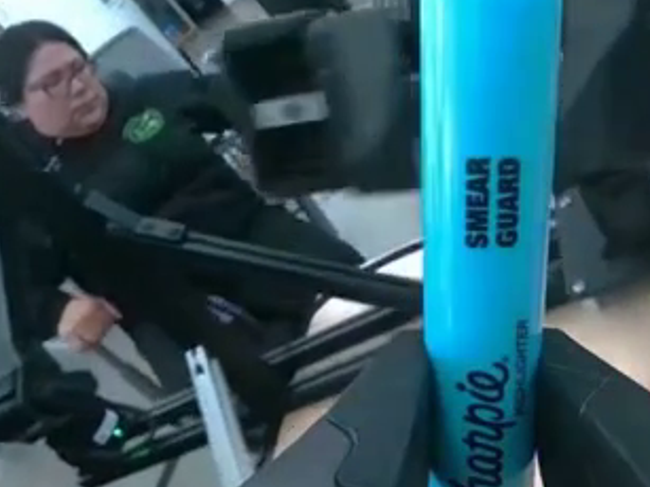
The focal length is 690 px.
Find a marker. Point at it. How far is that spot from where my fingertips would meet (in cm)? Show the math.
Where the fingertips would meet: at (479, 350), depth ~ 10.9 cm
Marker: at (488, 15), depth ~ 7.9 cm
Ahead = object depth - fingertip depth = 7.9 - 10.9 = -3.0 cm
Right of the fingertips ~ -0.2 cm
Down from the fingertips ~ -4.4 cm
Total distance = sqrt(ahead**2 + right**2 + down**2) = sqrt((-3.0)**2 + (-0.2)**2 + (-4.4)**2) = 5.3 cm
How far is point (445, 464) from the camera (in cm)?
9.4
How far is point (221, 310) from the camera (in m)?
0.58
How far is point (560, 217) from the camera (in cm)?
51.7
